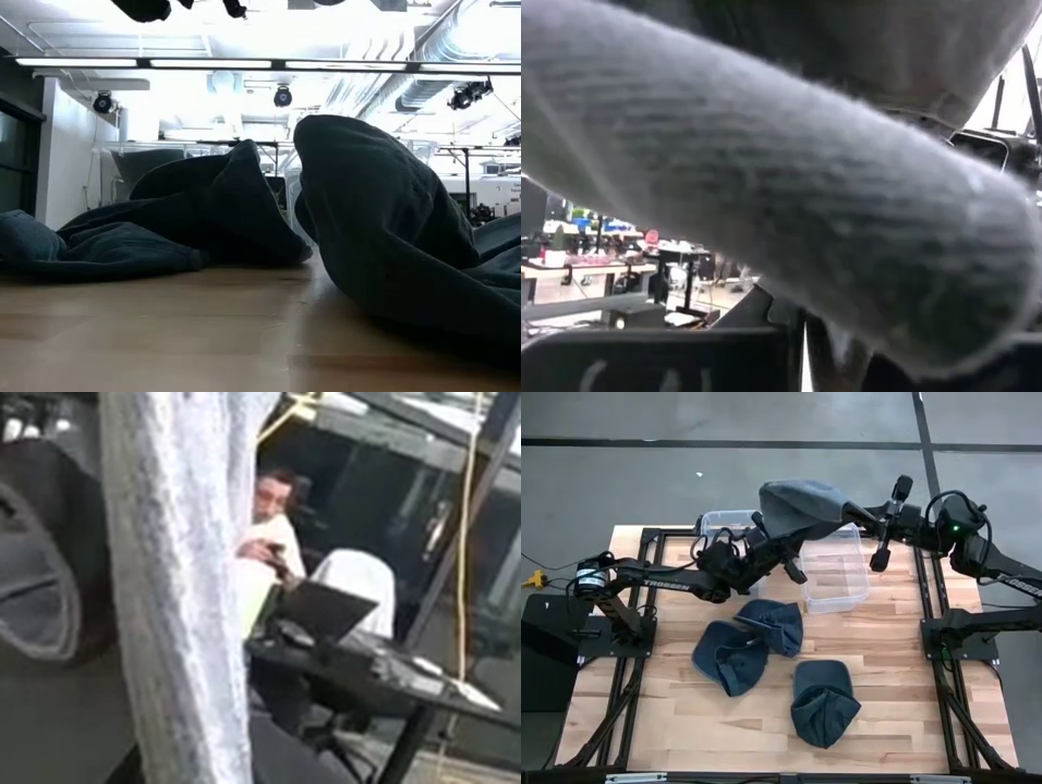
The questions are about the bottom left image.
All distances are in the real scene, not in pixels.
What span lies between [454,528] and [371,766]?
146.7 cm

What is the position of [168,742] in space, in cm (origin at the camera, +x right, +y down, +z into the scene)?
(-0.8, 1.3, 7.3)

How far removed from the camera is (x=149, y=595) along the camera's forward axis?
0.248 feet

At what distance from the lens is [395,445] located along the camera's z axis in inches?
180.65

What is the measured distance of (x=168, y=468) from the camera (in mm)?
79

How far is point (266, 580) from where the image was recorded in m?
2.72

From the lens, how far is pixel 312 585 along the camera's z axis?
9.810ft

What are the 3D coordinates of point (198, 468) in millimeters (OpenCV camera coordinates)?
(-6, -11, 81)

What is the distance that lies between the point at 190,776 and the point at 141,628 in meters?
0.01

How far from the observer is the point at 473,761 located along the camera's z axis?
17.933 ft

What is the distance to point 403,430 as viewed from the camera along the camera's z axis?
4.59m

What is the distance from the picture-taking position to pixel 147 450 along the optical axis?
0.08 meters

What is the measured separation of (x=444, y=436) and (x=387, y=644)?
1.69 metres

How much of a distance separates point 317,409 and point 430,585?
3.829 feet

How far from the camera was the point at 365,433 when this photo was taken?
4.51 m

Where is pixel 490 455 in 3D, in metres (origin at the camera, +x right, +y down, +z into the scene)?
(1.184, -0.697, 4.827)
